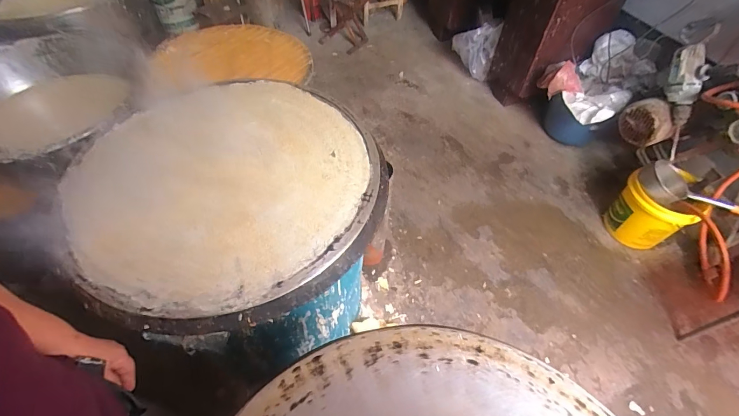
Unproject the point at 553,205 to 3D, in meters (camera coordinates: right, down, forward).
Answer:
(0.851, -0.011, 1.638)

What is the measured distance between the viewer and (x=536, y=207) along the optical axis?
1.615 metres

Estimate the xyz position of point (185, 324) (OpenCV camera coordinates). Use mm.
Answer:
(-293, 185, 566)

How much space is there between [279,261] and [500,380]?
38.9cm

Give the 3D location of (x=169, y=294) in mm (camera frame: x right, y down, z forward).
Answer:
(-325, 141, 579)

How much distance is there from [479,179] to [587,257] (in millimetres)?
557

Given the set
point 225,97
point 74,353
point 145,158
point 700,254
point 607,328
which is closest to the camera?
point 74,353

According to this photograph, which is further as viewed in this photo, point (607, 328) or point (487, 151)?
point (487, 151)

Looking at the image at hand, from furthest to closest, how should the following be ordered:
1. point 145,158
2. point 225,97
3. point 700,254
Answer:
1. point 700,254
2. point 225,97
3. point 145,158

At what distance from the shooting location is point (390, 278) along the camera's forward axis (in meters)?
1.393

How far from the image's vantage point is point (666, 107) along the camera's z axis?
137.7 cm

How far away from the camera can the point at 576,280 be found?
1426 millimetres

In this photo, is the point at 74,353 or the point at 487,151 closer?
the point at 74,353

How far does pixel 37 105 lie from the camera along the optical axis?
1117 millimetres

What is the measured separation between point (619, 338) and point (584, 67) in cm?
129.0

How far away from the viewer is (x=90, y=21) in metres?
1.153

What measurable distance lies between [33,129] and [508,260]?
1.677 m

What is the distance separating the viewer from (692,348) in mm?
1279

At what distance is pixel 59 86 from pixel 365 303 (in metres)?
1.246

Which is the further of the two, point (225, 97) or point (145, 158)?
point (225, 97)

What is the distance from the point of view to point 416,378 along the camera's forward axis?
0.489m

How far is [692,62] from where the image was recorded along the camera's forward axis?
1.293 m

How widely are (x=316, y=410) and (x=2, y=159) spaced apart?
2.967 feet
